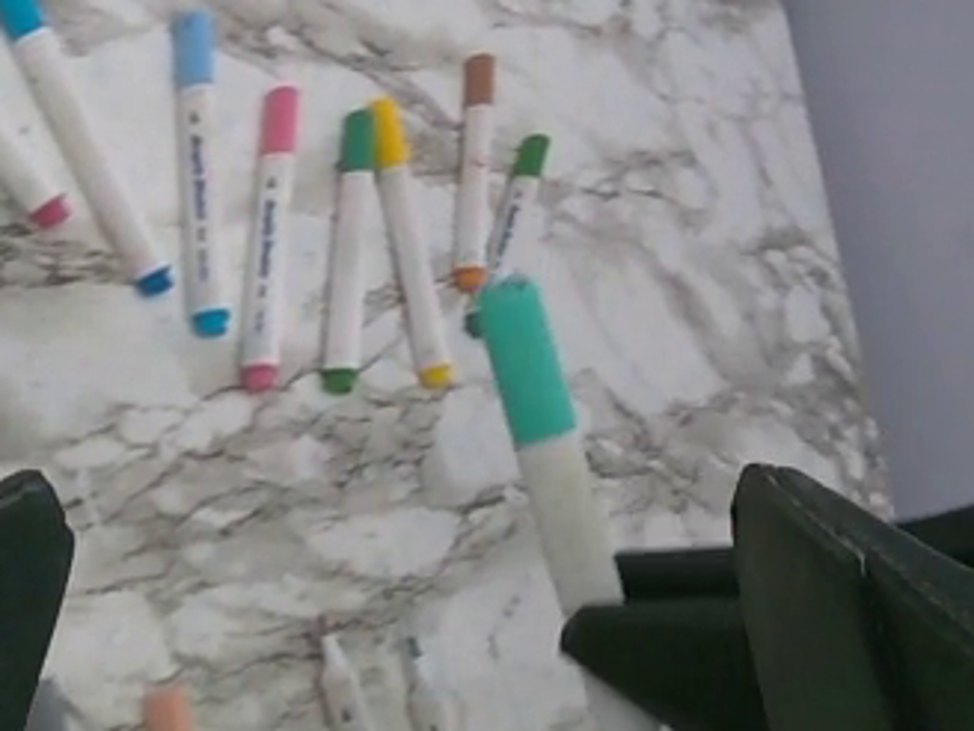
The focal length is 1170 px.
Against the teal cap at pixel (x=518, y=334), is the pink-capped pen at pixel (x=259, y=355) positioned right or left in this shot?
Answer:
Left.
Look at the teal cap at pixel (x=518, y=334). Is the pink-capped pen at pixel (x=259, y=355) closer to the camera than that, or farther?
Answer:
Farther.
